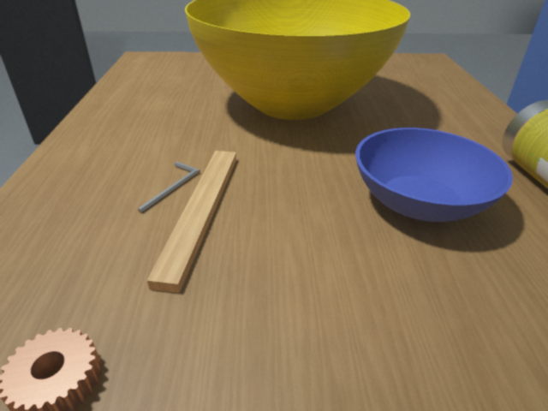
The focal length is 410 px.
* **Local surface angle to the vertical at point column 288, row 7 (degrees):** 18
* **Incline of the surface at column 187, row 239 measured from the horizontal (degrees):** 0
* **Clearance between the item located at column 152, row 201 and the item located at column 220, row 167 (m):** 0.007
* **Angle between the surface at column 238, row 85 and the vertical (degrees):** 37
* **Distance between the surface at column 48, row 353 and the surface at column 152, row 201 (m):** 0.149
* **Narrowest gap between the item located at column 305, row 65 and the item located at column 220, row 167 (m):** 0.070
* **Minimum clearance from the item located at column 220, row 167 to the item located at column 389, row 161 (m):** 0.114
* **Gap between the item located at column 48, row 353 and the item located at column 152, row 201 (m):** 0.121
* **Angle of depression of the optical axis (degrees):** 37
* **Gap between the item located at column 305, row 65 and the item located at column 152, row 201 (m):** 0.103
